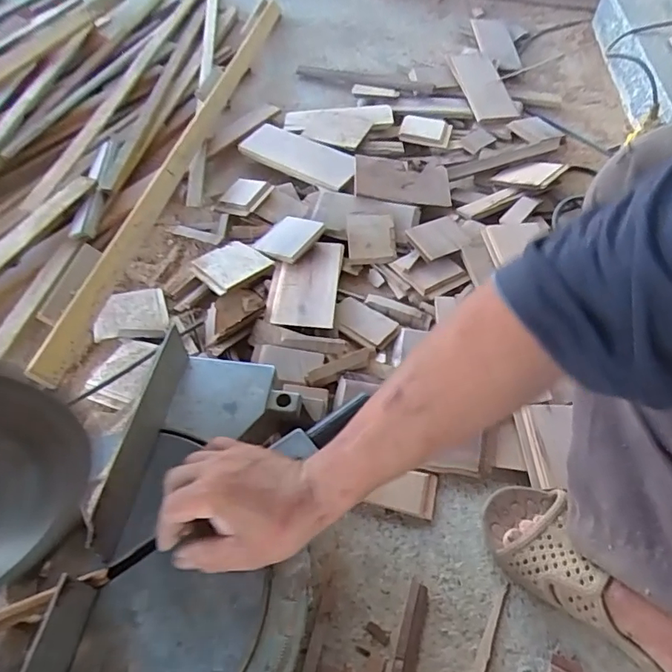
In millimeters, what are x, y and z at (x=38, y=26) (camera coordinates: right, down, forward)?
(-718, -746, 1213)

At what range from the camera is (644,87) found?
101.3cm

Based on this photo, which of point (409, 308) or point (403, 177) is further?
point (403, 177)

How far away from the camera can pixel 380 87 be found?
1.09 meters

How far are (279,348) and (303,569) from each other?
0.28 metres

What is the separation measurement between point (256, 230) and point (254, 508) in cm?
53.8

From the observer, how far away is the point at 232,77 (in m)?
1.03

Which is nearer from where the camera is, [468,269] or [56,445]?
[56,445]

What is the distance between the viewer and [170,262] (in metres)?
0.77

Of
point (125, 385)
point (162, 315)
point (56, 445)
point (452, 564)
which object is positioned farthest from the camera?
point (162, 315)

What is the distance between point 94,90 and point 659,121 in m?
1.05

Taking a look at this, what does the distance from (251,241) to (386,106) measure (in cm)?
46.4

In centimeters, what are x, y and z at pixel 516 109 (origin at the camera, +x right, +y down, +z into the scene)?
(38.2, -48.0, 106.5)

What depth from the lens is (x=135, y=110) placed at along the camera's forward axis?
998mm

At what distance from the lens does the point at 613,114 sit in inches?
42.45

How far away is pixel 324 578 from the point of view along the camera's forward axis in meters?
0.51

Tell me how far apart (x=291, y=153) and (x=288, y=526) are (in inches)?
27.81

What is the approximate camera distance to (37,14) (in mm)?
1219

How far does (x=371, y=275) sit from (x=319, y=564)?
0.42 m

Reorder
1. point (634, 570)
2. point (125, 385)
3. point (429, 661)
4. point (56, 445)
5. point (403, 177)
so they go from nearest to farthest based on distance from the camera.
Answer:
1. point (56, 445)
2. point (634, 570)
3. point (429, 661)
4. point (125, 385)
5. point (403, 177)

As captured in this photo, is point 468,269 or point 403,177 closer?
point 468,269

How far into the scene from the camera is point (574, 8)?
1421 millimetres

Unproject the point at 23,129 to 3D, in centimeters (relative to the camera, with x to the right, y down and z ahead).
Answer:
(-54.2, -35.8, 87.4)
